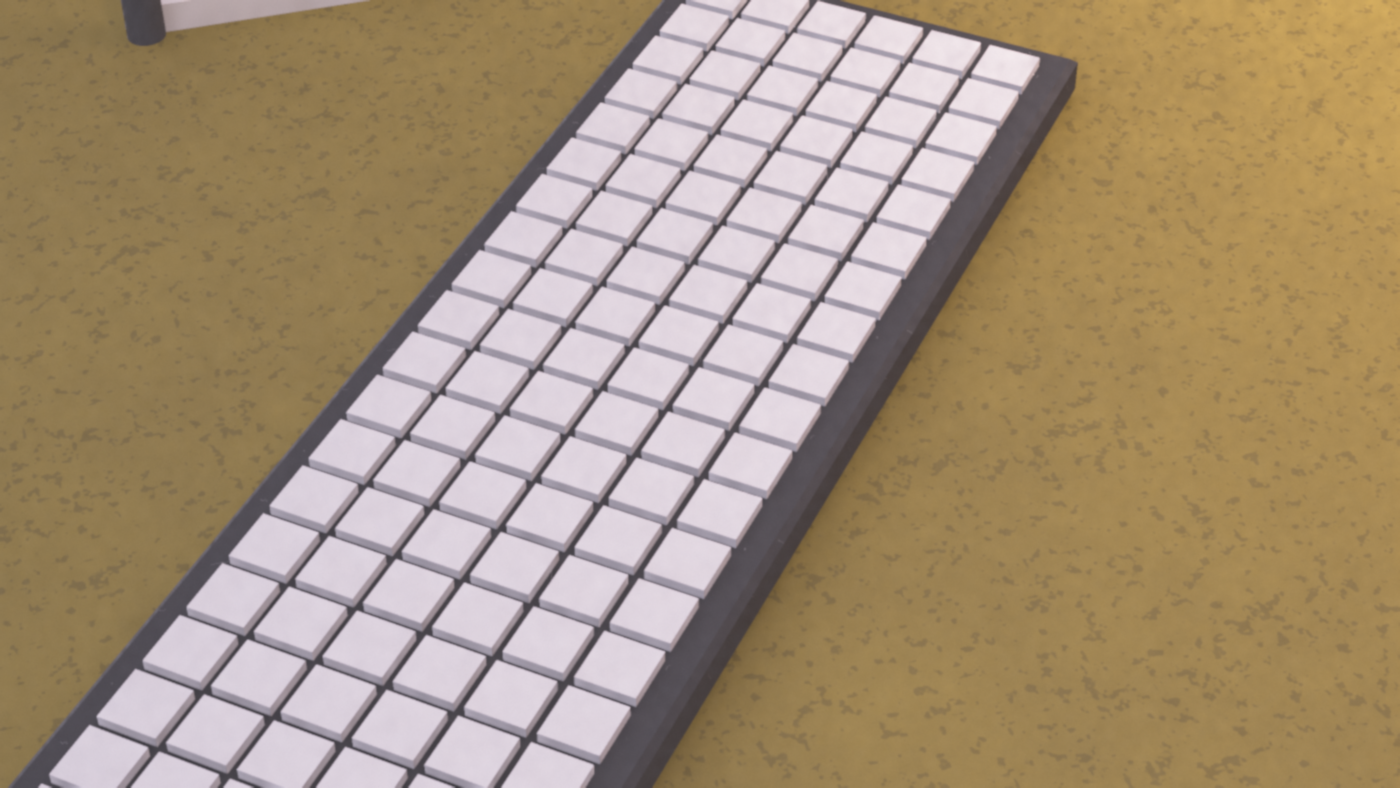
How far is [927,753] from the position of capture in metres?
0.634

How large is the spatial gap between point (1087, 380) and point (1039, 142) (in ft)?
0.333

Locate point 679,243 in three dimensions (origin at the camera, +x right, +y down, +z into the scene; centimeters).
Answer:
(-0.6, -4.2, 74.8)

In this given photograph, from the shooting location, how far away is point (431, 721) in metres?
0.620

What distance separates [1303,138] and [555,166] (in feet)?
0.747

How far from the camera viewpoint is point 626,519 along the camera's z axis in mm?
668

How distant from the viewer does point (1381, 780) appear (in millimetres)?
628

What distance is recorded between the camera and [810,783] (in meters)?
0.628

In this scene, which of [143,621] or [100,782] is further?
[143,621]

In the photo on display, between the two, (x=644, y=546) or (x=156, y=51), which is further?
(x=156, y=51)

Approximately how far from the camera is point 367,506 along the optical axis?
0.672m

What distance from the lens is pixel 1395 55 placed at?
0.844 metres

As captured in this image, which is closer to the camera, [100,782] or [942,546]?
[100,782]

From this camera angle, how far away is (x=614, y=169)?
778 mm

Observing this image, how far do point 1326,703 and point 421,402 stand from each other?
24.1 cm

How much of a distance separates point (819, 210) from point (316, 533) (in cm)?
18.2

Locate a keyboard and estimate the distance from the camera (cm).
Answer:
(588, 423), 69.4 cm

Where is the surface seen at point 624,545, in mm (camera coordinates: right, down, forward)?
(-19, 37, 661)
